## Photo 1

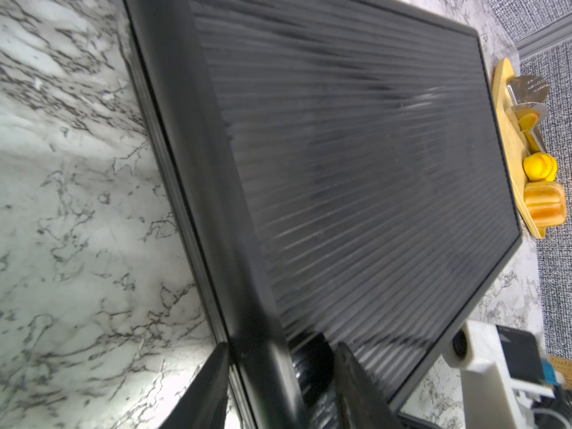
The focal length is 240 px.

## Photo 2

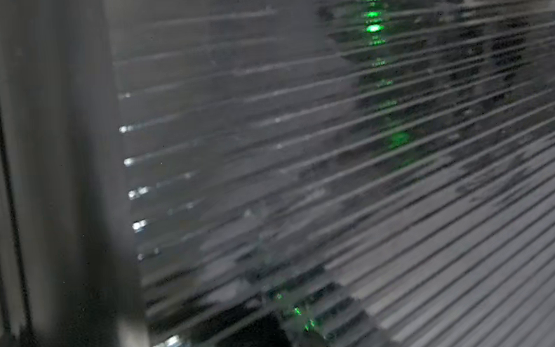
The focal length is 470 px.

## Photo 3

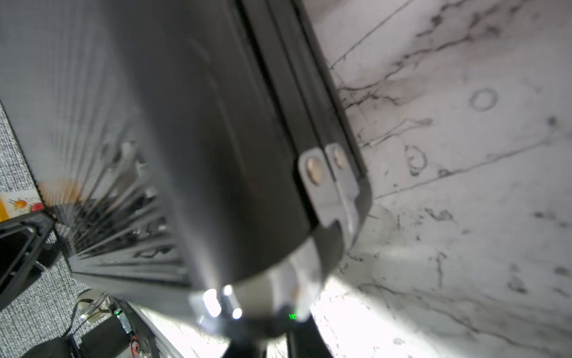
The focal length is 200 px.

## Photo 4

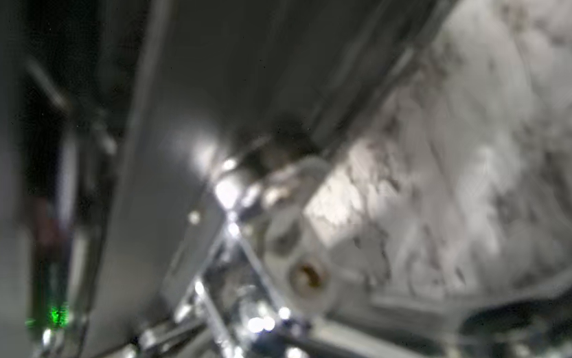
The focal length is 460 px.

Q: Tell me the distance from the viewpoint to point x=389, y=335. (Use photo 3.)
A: About 8.8 cm.
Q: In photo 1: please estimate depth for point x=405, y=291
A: About 12.1 cm.
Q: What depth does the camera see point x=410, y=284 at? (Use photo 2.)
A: About 13.5 cm.
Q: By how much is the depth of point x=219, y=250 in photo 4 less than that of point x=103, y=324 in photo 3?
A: 28.8 cm.
